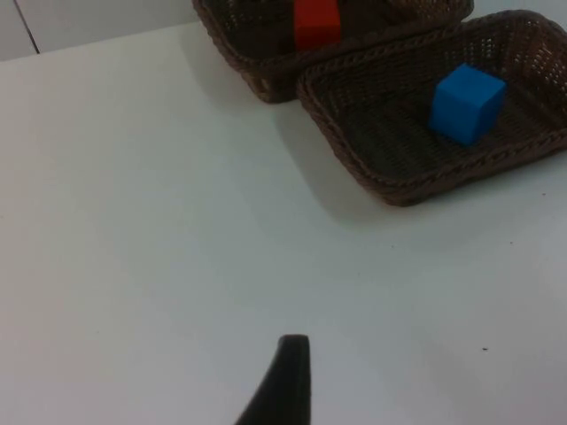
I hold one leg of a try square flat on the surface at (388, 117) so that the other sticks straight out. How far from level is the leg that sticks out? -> 90°
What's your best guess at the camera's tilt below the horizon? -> 49°
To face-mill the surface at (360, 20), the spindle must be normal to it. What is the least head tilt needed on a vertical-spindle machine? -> 0°
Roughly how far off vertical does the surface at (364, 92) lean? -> 19°
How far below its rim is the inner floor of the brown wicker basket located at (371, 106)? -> 51 millimeters
